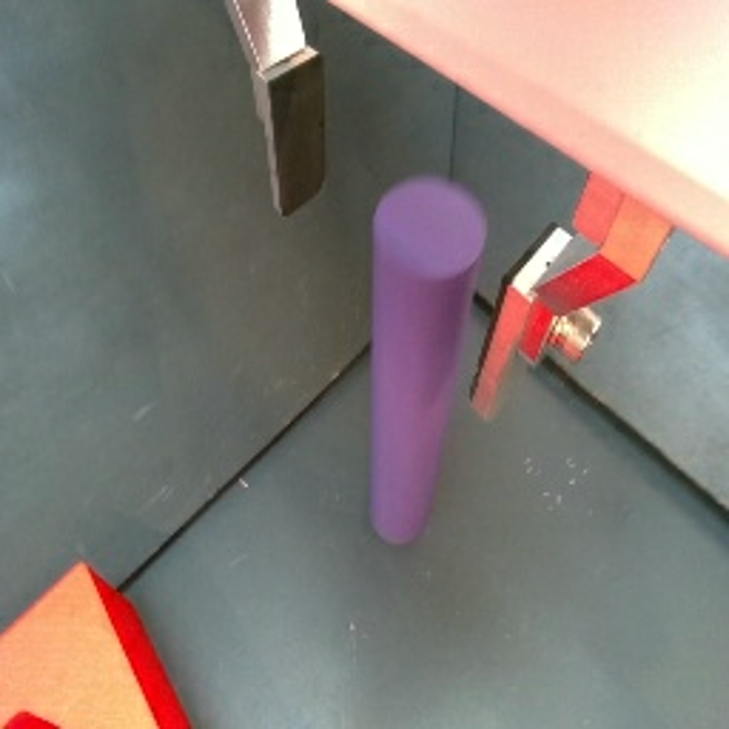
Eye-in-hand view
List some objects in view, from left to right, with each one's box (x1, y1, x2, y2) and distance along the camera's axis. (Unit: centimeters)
1. red block: [0, 564, 191, 729]; 17.1 cm
2. purple cylinder: [370, 177, 487, 544]; 12.7 cm

